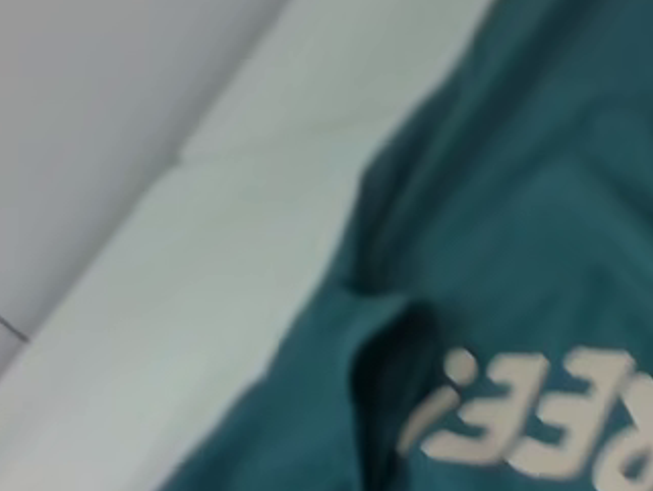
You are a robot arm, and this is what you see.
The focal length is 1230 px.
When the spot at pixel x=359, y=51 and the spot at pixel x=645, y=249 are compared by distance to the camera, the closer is the spot at pixel x=645, y=249.
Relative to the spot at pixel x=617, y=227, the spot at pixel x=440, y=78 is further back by 25.0 cm.
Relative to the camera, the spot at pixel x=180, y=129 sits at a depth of 103.3 cm.
